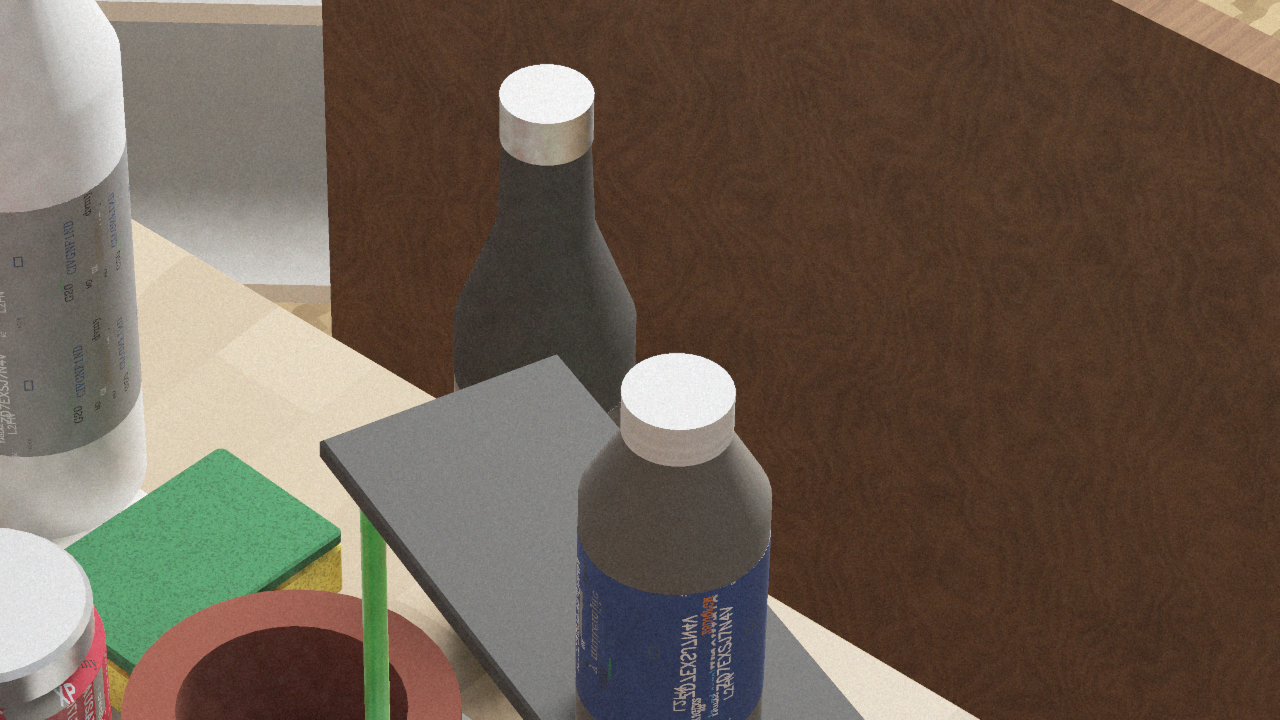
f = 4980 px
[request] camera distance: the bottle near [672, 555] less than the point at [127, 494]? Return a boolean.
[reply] True
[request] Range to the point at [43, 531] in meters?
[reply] 1.75 m
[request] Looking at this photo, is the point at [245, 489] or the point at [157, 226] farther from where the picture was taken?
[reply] The point at [157, 226]
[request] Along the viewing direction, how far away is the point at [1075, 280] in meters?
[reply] 1.83 m
